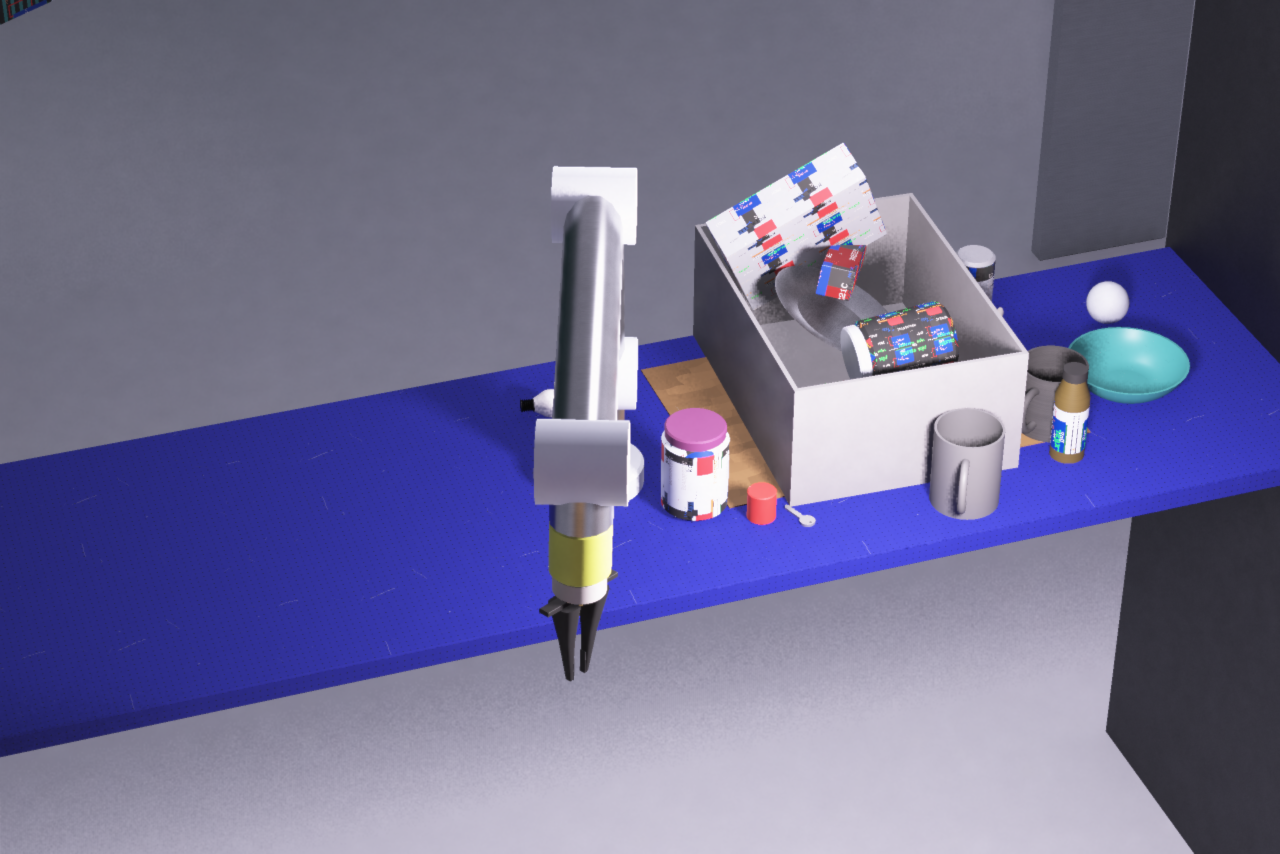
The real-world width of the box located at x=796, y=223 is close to 0.20 meters.
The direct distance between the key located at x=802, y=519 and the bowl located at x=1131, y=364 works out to 0.56 meters.
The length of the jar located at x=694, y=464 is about 0.14 meters.
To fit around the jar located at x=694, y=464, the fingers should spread 0.08 meters.
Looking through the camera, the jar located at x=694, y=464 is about 3.57 meters away.
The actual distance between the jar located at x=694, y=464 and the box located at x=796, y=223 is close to 0.36 meters.
